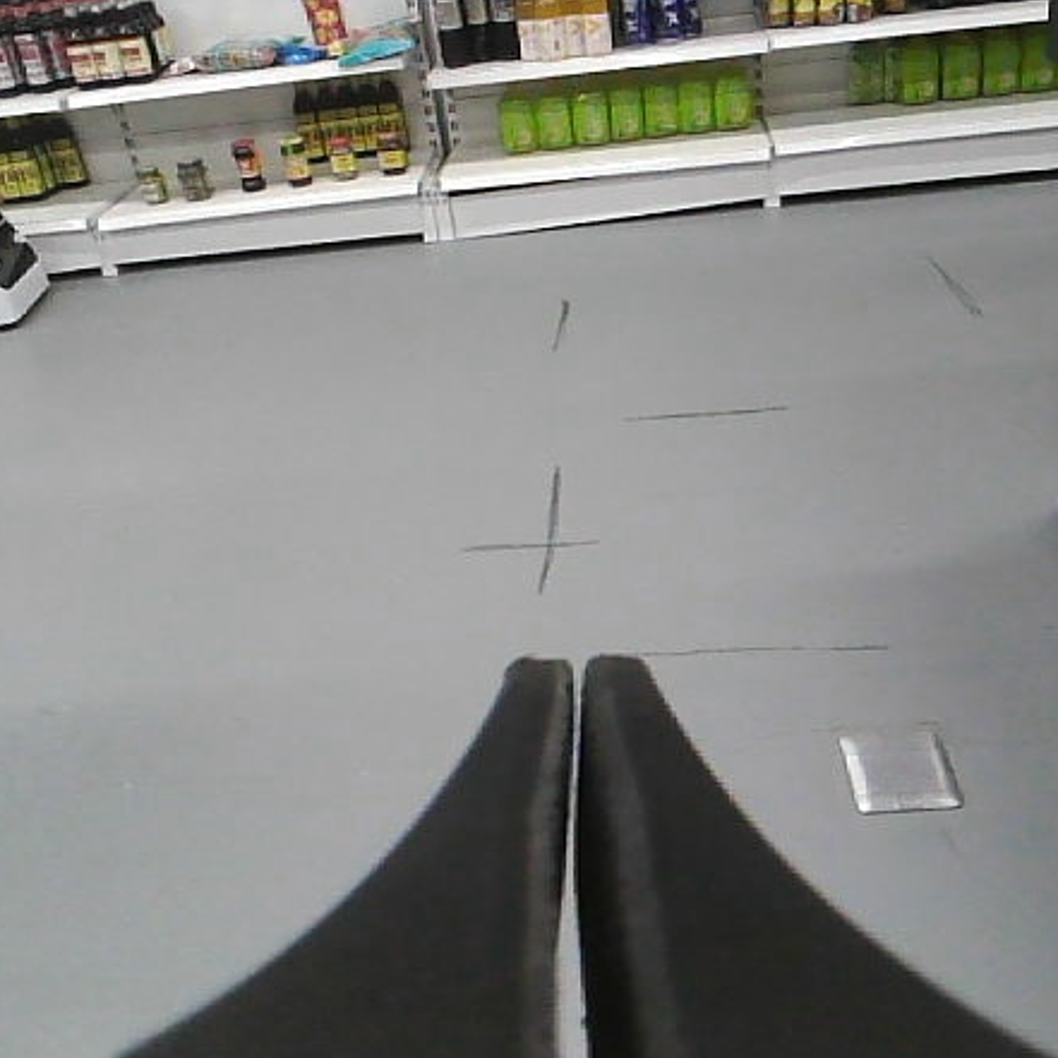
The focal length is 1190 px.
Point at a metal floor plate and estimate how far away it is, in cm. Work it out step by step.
Location: (898, 766)
Edge pixels: (848, 777), (951, 767)
Size in pixels = √((951 − 848)² + (777 − 767)²) = 103 px
Real size ≈ 11.8 cm
Depth = focal length × real size / size in pixels = 1190 × 11.8 / 103 = 136.3 cm
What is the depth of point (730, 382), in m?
2.316
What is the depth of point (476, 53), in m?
3.265
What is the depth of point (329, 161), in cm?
343.4
